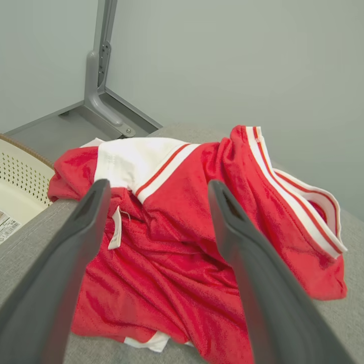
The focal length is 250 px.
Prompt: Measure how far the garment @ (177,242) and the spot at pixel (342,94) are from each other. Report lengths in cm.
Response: 57.4 centimeters

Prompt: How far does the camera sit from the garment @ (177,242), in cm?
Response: 21.3 centimeters

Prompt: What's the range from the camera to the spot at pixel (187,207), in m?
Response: 0.199 meters

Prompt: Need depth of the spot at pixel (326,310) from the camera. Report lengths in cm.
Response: 26.9 centimeters

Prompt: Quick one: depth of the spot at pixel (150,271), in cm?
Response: 20.6 centimeters

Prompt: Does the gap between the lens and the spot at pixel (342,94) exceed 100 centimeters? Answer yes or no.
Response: No

